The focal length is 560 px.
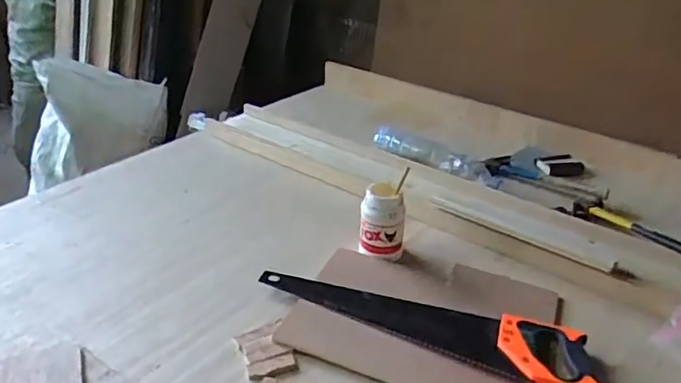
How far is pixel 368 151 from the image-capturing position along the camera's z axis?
4.294 feet

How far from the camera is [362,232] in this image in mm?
982

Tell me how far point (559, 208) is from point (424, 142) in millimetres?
324

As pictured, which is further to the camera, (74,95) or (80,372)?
(74,95)

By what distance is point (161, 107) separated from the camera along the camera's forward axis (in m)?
2.036

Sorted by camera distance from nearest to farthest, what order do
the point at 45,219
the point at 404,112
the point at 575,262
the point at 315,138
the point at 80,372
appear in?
1. the point at 80,372
2. the point at 575,262
3. the point at 45,219
4. the point at 315,138
5. the point at 404,112

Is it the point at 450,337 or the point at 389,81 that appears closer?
the point at 450,337

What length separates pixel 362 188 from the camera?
1204 millimetres

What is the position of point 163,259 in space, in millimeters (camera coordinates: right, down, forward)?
(-321, 123, 1029)

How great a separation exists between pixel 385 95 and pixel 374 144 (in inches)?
13.39

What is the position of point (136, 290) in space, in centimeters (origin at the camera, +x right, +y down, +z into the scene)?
(-33.8, 16.5, 94.3)

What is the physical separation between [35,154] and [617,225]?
6.484ft

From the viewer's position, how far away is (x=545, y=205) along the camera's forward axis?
1.121 metres

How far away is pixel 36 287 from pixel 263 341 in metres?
0.414

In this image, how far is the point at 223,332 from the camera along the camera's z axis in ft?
2.787

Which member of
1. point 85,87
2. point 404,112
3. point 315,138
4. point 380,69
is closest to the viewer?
point 315,138

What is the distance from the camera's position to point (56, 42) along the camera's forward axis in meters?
2.408

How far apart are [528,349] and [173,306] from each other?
542 millimetres

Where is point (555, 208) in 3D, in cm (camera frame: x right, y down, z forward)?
(42.3, 3.4, 110.4)

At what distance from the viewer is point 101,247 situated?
1035 millimetres

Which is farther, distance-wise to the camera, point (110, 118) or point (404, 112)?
point (110, 118)

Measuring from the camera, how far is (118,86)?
1.932 meters

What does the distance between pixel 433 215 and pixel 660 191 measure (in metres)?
0.499
